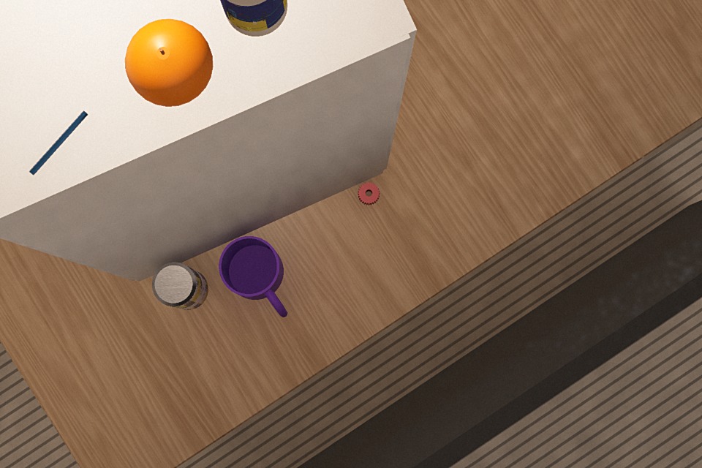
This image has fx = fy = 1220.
> Tell me the distance from the viewpoint to the gear at (368, 189).
1.58 metres
> What's the depth to the mug at (252, 270)?
1.58 metres
> How far away from the viewer does the can at (180, 286) sit?
1.45 metres
> How far does the point at (157, 239) lie from the point of view of this shot?
1.31 metres
> I'm checking: the point at (376, 14) further than 0.58 metres from the camera?
yes
> What distance separates the point at (264, 227) from the camera?
1.59 metres
> Give an estimate of the distance between the can at (180, 286) and the point at (299, 9).
0.61 metres
